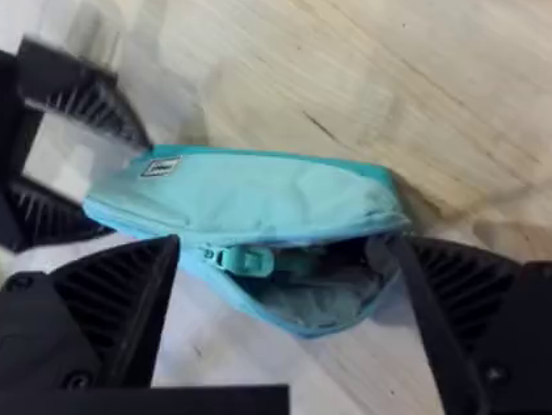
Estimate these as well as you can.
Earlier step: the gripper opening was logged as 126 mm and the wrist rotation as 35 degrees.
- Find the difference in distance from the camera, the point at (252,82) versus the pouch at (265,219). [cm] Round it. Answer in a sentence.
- It's 10 cm deeper.
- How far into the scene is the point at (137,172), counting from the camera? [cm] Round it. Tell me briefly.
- 36 cm or so.
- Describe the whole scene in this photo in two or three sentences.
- A light teal zippered pouch lies partly open on a pale surface with a wood-grain look. Black ribbed gripper fingers reach in from the left and right sides of the view. A small label is visible near one end of the pouch.
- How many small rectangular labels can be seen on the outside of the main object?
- One label
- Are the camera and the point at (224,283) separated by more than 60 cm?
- no
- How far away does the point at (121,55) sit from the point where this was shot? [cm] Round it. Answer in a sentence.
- The camera is 43 cm from the point at (121,55).
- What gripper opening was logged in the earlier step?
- The gripper opening was logged as 126 mm.
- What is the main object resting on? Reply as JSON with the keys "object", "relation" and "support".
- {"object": "teal pouch", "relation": "on", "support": "pale wood-grain surface"}
